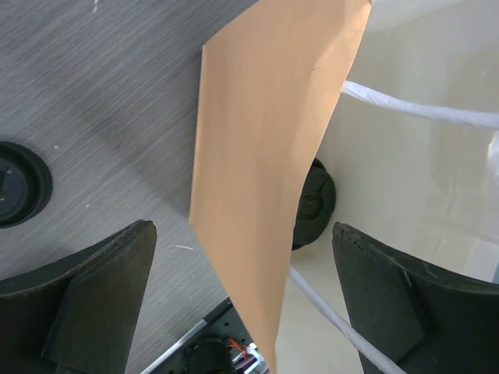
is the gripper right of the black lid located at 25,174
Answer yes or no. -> Yes
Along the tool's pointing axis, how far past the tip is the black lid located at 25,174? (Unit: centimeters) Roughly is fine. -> Around 12 centimeters
